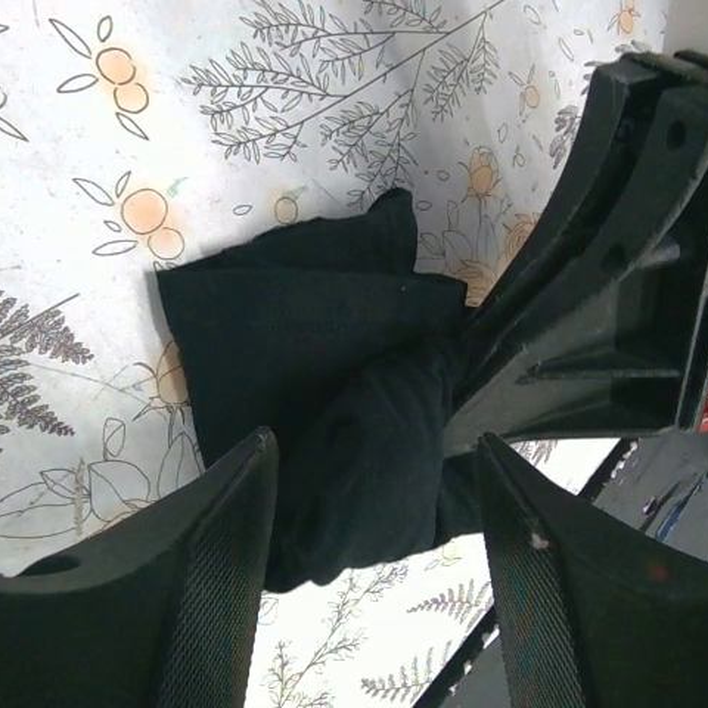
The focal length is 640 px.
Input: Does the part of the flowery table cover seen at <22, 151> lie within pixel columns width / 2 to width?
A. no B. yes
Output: A
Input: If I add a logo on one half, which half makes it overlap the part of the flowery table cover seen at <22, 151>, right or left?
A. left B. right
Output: A
